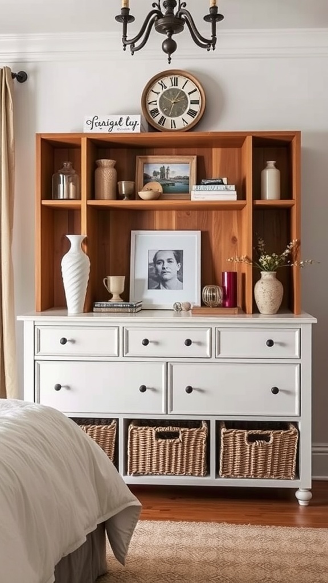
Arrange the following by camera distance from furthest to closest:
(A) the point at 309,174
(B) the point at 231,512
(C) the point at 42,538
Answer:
(A) the point at 309,174
(B) the point at 231,512
(C) the point at 42,538

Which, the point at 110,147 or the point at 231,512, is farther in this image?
the point at 110,147

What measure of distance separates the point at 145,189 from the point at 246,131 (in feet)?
2.26

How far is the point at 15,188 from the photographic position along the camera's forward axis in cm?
405

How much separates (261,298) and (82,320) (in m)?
0.95

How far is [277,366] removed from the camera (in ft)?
11.1

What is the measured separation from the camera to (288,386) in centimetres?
338

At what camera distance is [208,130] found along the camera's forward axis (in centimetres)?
392

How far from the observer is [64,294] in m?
4.04

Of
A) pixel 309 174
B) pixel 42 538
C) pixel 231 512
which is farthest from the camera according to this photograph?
pixel 309 174

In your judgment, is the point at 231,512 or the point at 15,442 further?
the point at 231,512

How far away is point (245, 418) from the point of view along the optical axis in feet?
11.2

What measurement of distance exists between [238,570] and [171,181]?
7.19ft

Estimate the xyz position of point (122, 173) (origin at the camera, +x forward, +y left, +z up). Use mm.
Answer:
(3994, 250, 716)

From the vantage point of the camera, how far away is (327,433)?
393cm

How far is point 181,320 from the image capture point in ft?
11.1

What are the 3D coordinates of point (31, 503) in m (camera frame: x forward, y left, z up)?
(1.77, 0.36, -0.57)

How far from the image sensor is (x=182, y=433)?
11.1 feet

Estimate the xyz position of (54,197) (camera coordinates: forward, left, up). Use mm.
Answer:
(3807, 633, 541)

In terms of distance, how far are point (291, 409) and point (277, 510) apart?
514 mm

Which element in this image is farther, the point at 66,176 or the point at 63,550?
the point at 66,176

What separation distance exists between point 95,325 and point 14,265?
0.91m

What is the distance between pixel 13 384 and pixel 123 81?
6.30 ft
